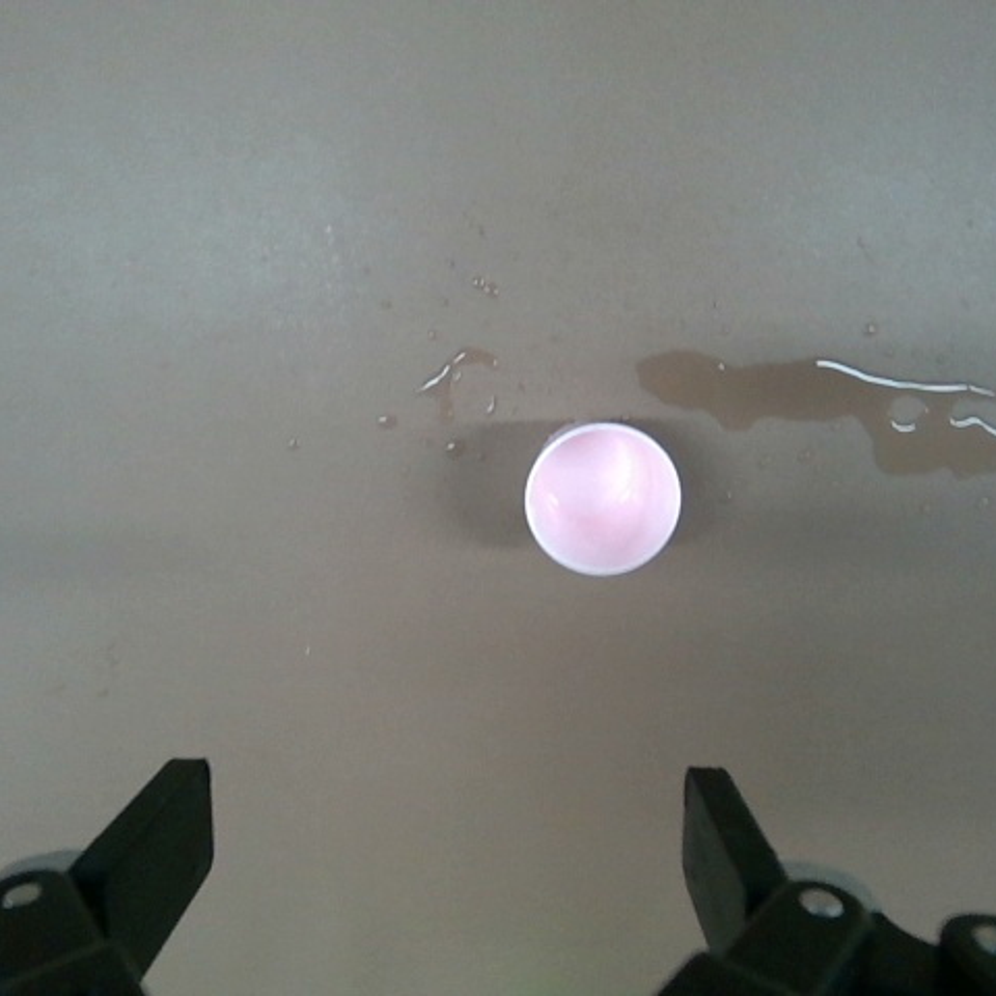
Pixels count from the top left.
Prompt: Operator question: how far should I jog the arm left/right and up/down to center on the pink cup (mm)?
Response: 65 mm right, 42 mm up.

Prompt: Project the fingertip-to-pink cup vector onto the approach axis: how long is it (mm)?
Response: Roughly 277 mm.

